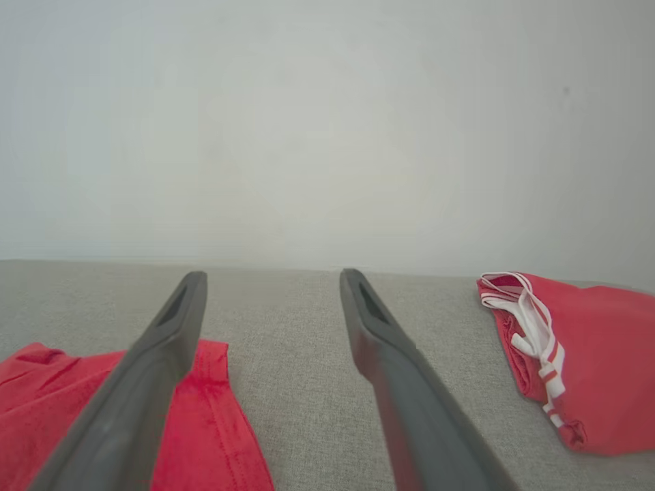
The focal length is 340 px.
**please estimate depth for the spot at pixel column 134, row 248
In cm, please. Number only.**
61.5

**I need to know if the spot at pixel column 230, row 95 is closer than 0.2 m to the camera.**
nope

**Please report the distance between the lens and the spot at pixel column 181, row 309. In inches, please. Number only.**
3.4

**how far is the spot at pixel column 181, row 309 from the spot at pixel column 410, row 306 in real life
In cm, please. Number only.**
30.3

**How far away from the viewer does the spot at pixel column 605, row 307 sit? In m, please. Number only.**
0.303

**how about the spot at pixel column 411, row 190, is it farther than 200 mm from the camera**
yep

